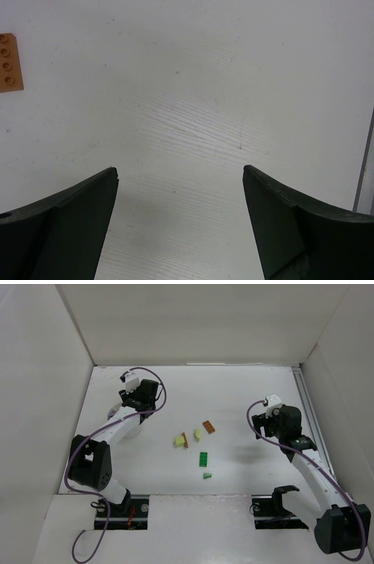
Moving straight along its axis, the tool tip reaches the level of the orange-brown brick at x=11, y=63 after 14.4 centimetres.
The TCP must translate sideways to align with the orange-brown brick at x=11, y=63, by 18.6 centimetres left.
